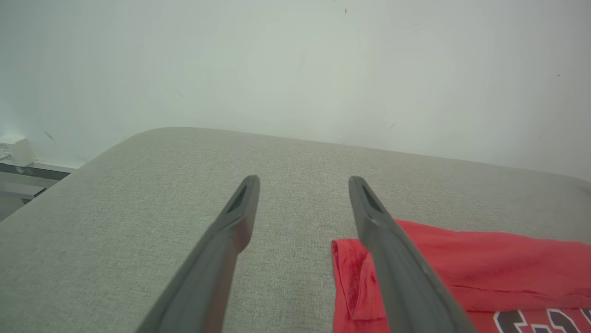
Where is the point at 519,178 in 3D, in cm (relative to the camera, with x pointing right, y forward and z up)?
(42.5, 40.8, -3.5)

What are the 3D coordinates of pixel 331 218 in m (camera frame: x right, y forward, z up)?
(0.041, 0.257, -0.066)

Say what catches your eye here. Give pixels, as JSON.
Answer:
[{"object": "dark-edged ledge", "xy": [32, 169]}, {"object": "small pale box", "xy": [16, 150]}]

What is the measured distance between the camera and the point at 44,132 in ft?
2.248

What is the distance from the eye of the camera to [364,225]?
0.086 m

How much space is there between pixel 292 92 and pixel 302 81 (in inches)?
1.50

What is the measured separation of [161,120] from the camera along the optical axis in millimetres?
642

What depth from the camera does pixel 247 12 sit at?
502 millimetres

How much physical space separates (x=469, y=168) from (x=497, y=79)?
299 millimetres

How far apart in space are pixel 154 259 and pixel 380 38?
1.909 ft

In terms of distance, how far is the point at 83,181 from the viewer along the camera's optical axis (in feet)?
0.981

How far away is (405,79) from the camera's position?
1.812ft

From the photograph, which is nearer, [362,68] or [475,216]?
[475,216]

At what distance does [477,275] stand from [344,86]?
47.2 centimetres

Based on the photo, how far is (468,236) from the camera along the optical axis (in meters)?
0.235

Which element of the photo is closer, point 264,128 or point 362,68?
point 362,68

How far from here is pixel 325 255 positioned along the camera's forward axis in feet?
0.713

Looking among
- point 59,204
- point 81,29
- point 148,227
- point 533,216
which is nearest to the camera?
point 148,227
